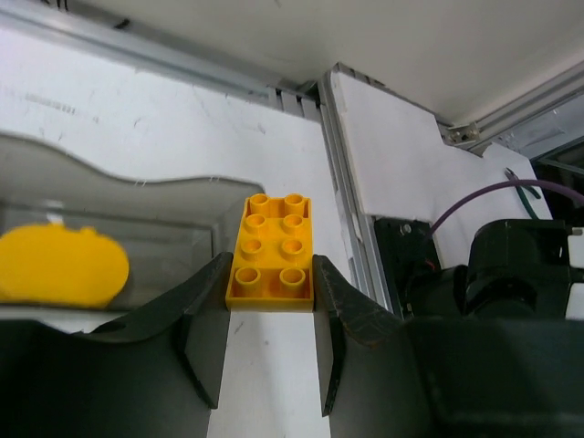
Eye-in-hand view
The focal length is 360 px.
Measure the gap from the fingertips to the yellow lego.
1.3 cm
